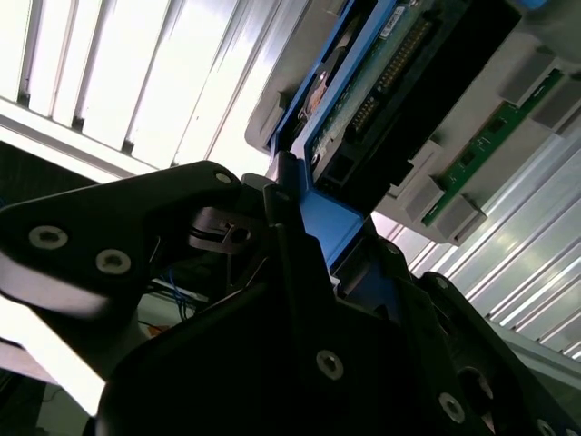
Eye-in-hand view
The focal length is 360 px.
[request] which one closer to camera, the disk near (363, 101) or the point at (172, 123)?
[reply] The disk near (363, 101) sits closer.
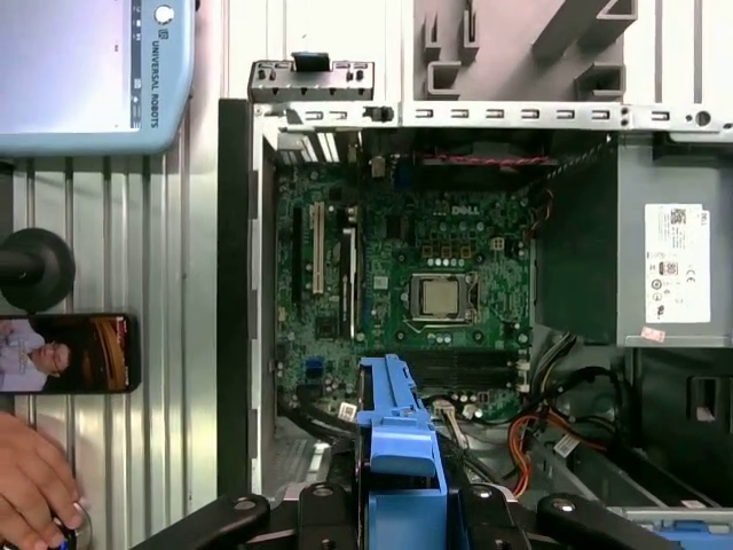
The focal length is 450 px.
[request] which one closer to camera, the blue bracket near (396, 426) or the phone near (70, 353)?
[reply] The blue bracket sits closer.
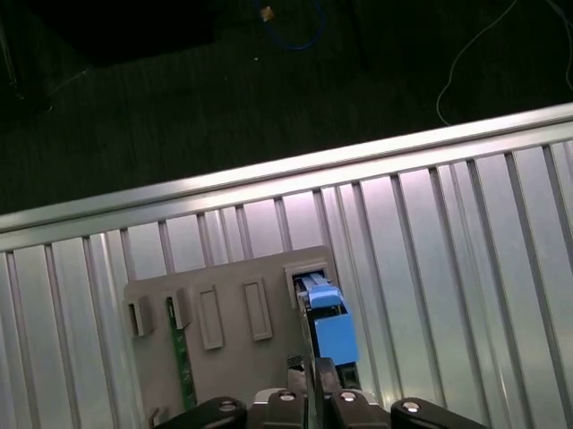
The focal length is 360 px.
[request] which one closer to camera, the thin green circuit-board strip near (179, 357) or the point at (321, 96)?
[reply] The thin green circuit-board strip near (179, 357) sits closer.
